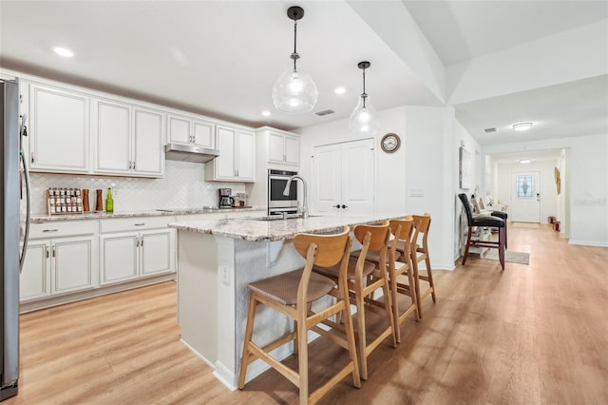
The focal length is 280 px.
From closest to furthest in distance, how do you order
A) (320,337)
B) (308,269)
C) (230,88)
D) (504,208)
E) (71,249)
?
(308,269), (320,337), (71,249), (230,88), (504,208)

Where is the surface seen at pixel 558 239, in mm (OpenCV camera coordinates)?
(6060, 872, 6562)

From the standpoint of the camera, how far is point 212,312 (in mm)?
1723

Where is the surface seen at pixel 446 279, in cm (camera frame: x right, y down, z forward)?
(180, 97, 346)

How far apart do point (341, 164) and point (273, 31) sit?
2664 millimetres

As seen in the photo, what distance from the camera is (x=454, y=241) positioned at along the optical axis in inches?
171

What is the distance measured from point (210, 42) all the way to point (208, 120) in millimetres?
1893

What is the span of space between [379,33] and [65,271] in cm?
364

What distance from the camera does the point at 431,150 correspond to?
3.95m

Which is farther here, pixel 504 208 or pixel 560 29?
pixel 504 208

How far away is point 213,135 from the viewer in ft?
13.7

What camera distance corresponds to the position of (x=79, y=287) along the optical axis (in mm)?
2793

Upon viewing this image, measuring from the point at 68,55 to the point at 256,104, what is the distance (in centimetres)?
201

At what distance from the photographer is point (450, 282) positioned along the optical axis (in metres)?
3.35

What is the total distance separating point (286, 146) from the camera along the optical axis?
4.93 meters

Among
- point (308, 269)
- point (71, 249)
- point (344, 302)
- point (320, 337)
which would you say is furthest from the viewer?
point (71, 249)

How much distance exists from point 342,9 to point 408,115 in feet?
7.69

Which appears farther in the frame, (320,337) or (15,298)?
(320,337)

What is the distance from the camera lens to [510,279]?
350 cm

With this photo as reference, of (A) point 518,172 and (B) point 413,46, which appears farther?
(A) point 518,172

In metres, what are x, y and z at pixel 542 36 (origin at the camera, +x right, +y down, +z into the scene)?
(2.73, -1.89, 3.14)

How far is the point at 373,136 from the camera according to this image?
4.23m

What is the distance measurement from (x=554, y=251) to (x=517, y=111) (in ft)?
9.46
